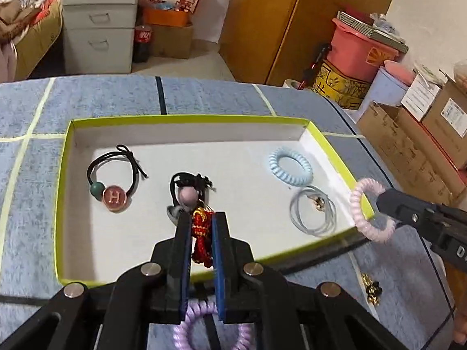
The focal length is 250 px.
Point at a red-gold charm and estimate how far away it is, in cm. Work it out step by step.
Position in the image: (114, 197)
Opposite edges: (106, 187), (122, 208)
Apparent span = sqrt((122 - 106)**2 + (208 - 187)**2) = 26 px
Actual span ~ 2.1 cm
Depth = focal length * actual span / apparent span = 250 * 2.1 / 26 = 20.2 cm
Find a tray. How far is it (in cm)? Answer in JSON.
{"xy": [98, 243], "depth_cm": 16.6}
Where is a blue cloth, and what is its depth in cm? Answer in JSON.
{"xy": [21, 124], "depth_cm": 23.0}
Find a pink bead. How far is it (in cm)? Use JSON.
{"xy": [187, 194], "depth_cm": 19.9}
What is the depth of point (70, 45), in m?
1.074
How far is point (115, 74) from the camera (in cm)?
127.2
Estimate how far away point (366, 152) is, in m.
0.331
